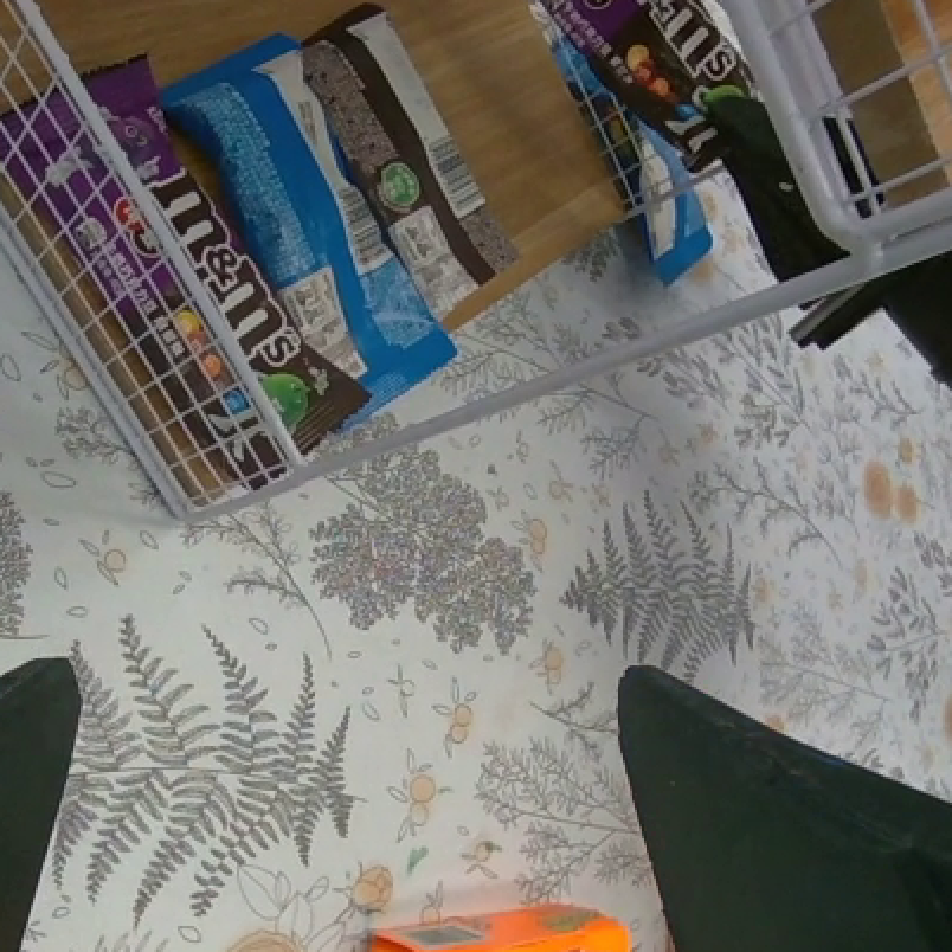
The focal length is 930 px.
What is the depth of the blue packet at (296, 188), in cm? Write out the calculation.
Real size ≈ 13.2 cm
Edges: (222, 63), (413, 385)
Apparent size = √((413 − 222)² + (385 − 63)²) = 374 px
Depth = focal length × real size / apparent size = 930 × 13.2 / 374 = 32.8 cm
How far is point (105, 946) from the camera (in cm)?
29.8
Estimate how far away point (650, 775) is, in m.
0.134
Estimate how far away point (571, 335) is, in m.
0.456
